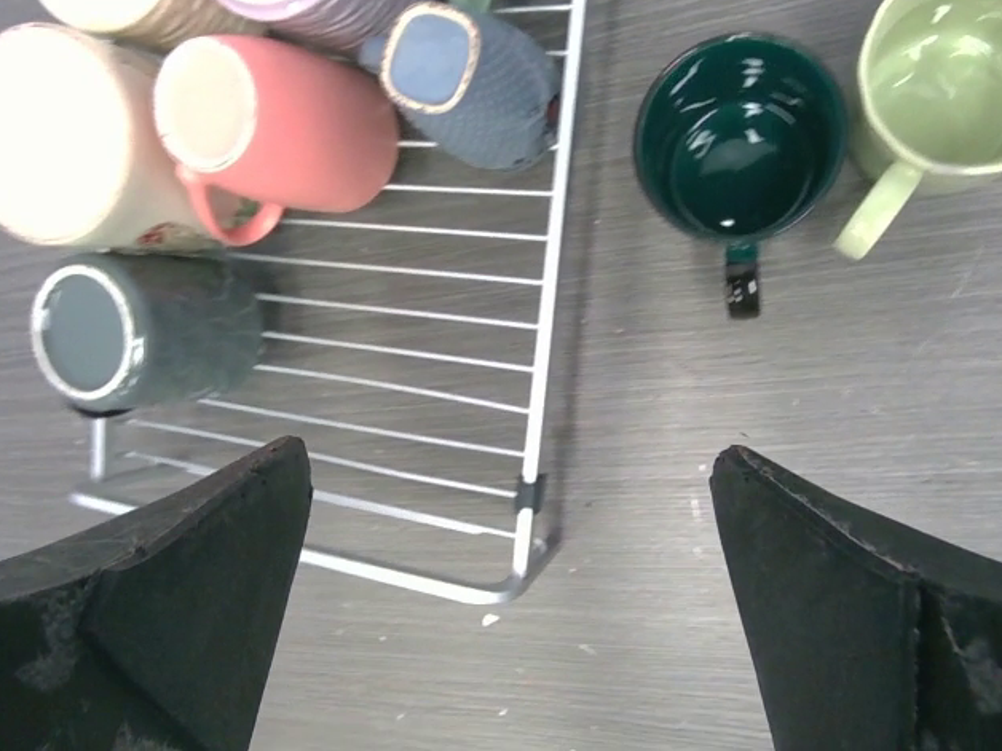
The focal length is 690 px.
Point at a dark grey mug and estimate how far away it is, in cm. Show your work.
Position in the image: (144, 319)
Edge pixels: (146, 255), (146, 405)
Apparent size = 405 − 255 = 150 px
True size ≈ 8.1 cm
Distance = focal length × true size / apparent size = 690 × 8.1 / 150 = 37.3 cm
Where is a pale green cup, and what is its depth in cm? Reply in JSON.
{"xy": [994, 61], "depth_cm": 32.7}
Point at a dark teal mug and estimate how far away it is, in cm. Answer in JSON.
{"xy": [741, 125], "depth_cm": 36.3}
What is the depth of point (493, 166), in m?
0.351
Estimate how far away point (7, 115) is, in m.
0.322
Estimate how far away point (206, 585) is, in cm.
10.0
